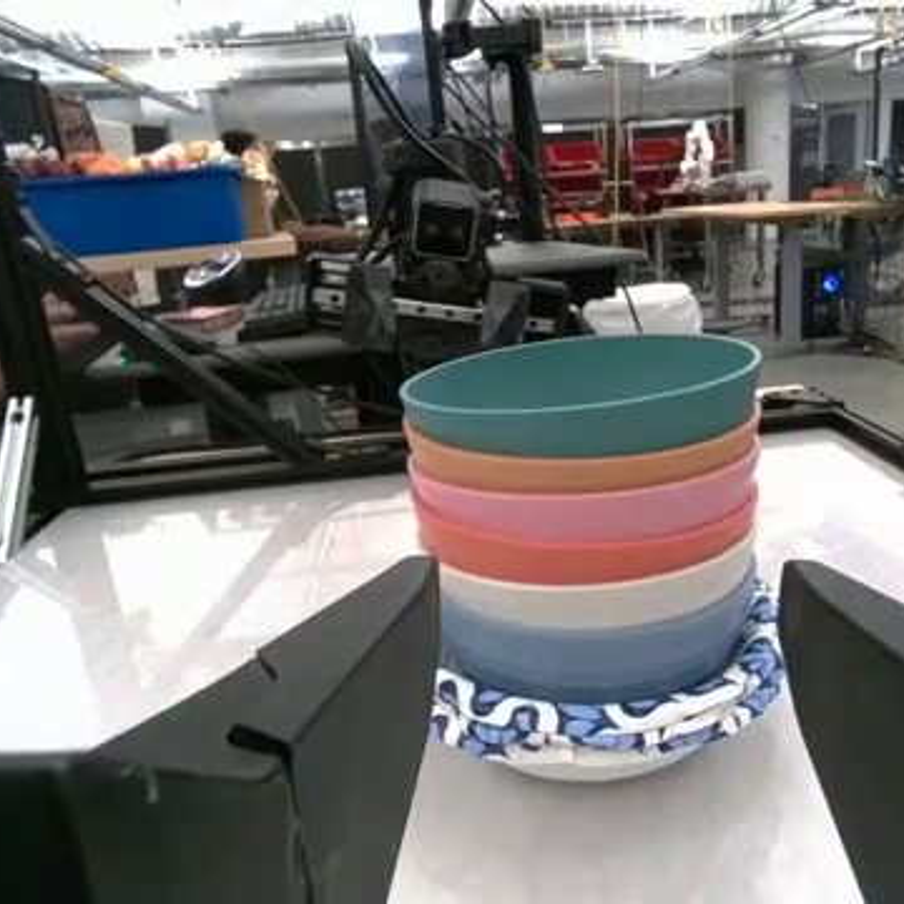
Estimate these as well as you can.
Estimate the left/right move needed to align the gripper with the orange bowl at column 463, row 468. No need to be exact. 0.03 metres to the left.
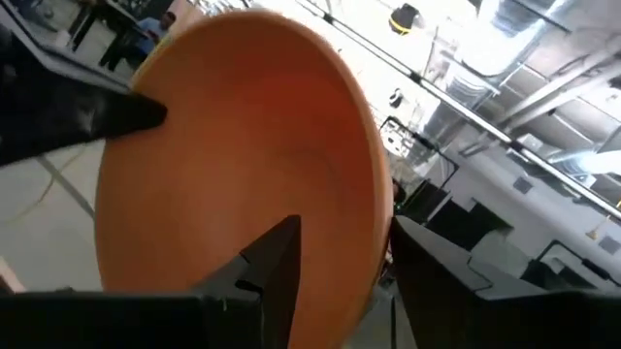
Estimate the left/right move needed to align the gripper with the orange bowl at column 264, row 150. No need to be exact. 0.04 metres to the left.
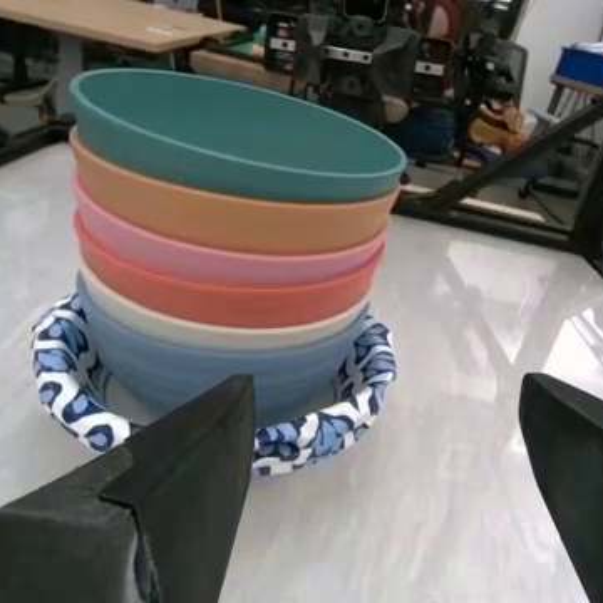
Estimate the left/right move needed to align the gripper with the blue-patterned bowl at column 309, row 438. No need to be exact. 0.02 metres to the left.
